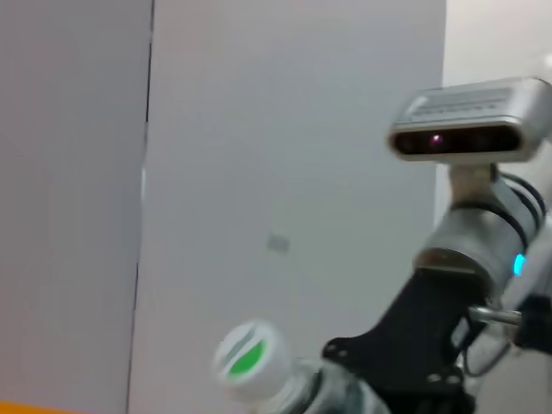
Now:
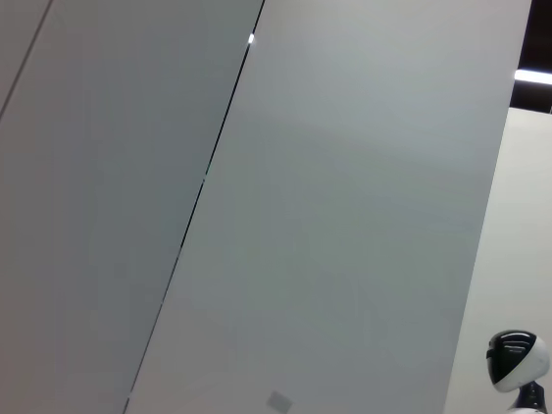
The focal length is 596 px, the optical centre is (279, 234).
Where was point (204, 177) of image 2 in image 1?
[151, 37]
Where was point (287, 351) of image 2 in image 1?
[275, 194]
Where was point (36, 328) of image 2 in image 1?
[20, 218]
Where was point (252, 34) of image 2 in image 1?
out of view
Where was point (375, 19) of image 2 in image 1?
out of view
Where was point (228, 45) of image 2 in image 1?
out of view
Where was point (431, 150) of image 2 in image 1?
out of view
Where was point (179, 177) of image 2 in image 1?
[124, 41]
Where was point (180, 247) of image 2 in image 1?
[147, 116]
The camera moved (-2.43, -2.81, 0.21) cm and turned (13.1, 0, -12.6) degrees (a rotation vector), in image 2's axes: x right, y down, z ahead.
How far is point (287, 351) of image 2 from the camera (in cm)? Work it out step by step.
In image 1: (275, 194)
Lens distortion: small
Without the rotation = (275, 194) rotated by (-13.1, 0, 12.6) degrees = (269, 330)
Disparity in y = 330 - 351 = -21 px
Pixels from centre = 330 - 234 = 96 px
Depth = (focal length × move down - pixels from centre × move ahead) / disparity = (596 × (-2.81) - 96 × 0.21) / (-21) = (-1674.76 - 20.16) / (-21) = -1694.92 / (-21) = 80.7 cm
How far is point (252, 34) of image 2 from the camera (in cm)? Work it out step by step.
In image 1: out of view, so can't triangulate
Estimated depth ≈ 95.8 cm
